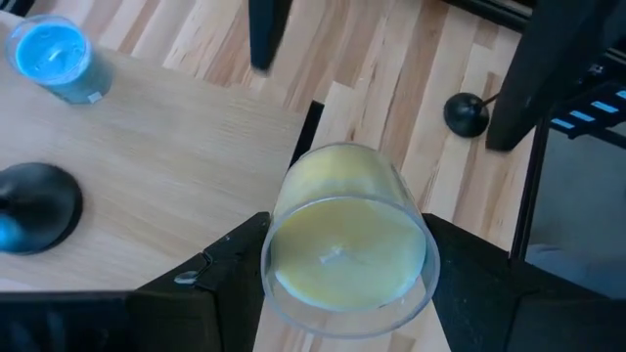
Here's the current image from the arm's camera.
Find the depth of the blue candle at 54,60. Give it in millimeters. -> 229 millimeters.
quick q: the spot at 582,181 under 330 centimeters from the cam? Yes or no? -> Yes.
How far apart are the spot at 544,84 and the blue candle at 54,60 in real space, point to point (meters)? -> 0.298 meters.
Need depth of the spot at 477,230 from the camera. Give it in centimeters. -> 43.8 centimeters.
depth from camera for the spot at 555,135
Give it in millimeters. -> 1460 millimeters.
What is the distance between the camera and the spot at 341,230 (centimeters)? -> 8.8 centimeters.
